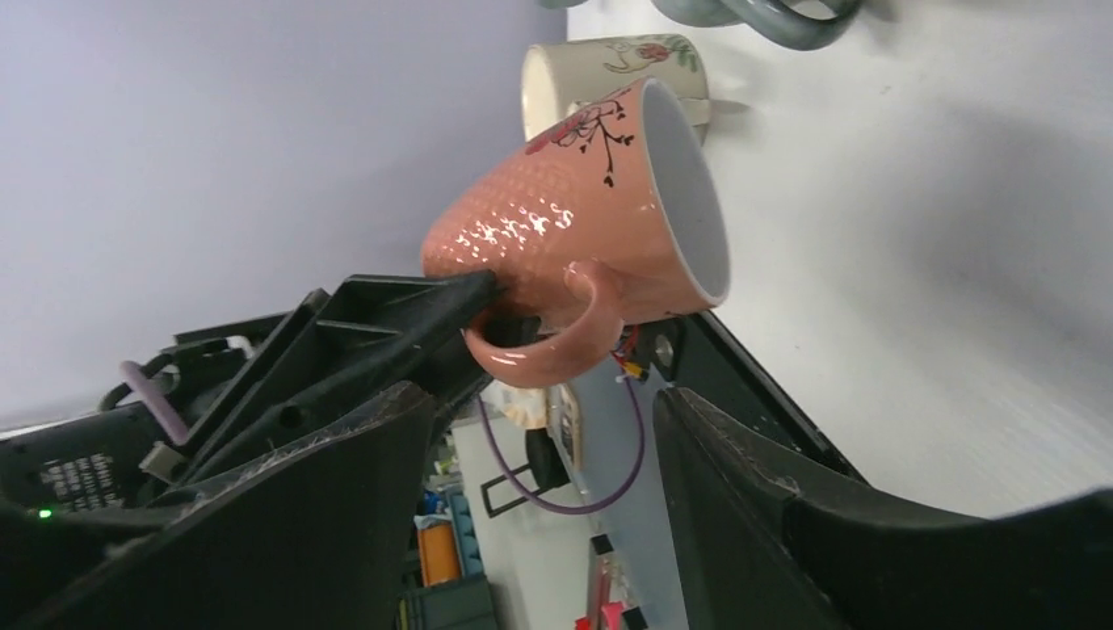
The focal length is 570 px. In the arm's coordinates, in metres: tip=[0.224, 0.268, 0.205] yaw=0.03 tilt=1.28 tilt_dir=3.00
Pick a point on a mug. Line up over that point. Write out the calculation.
Mug: at (589, 219)
Where the gripper would land: (1085, 262)
Gap right in the image ≈ -0.045 m
Gap up in the image ≈ 0.018 m
Image right, in the arm's axes = (cos(yaw), sin(yaw)) = (cos(0.03), sin(0.03)) = (1.000, 0.030)
Image up, in the arm's axes = (-sin(yaw), cos(yaw)) = (-0.030, 1.000)
Move = gap right · image right + gap up · image up = -0.045 · (1.000, 0.030) + 0.018 · (-0.030, 1.000) = (-0.046, 0.017) m
Target = tip + move = (0.224, 0.268) + (-0.046, 0.017) = (0.178, 0.285) m
Distance to move = √((-0.046)² + 0.017²) = 0.049 m
Lined up before moving (within 0.02 m)? 0.049 ≥ 0.02, so no
